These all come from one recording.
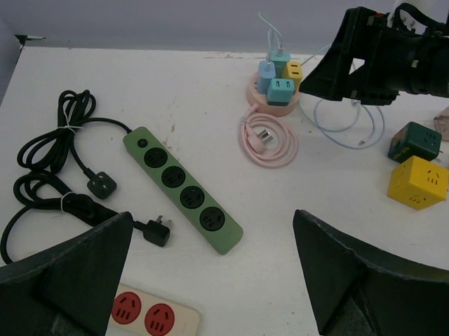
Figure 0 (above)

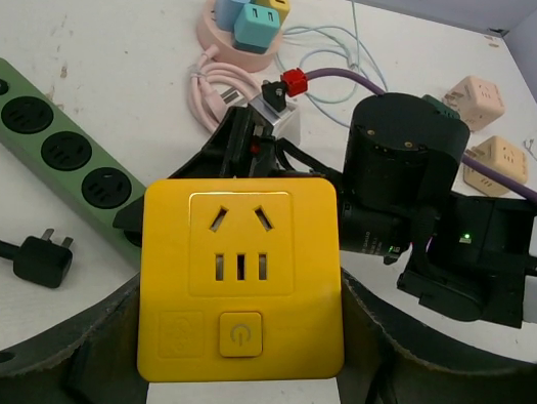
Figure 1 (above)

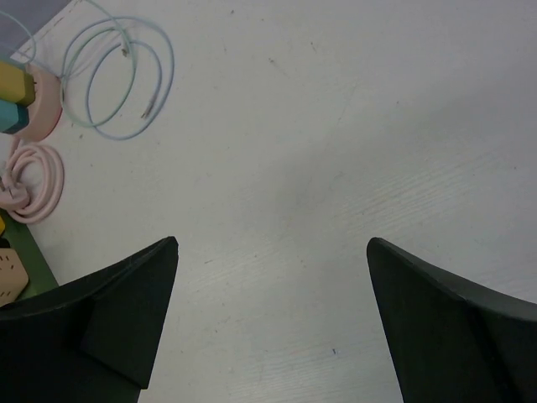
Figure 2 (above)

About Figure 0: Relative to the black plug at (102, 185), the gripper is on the right.
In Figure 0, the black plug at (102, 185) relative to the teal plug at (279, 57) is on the left.
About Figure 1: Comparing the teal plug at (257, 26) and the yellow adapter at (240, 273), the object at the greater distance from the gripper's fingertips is the teal plug.
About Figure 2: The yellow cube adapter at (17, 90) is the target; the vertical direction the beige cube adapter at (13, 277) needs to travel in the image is up.
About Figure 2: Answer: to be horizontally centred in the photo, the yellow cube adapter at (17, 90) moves right.
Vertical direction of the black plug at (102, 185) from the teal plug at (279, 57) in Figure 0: down
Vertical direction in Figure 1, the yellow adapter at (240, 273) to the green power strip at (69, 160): up.
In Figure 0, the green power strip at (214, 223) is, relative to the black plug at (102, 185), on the right.
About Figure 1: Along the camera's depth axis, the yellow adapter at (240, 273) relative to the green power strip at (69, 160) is closer.
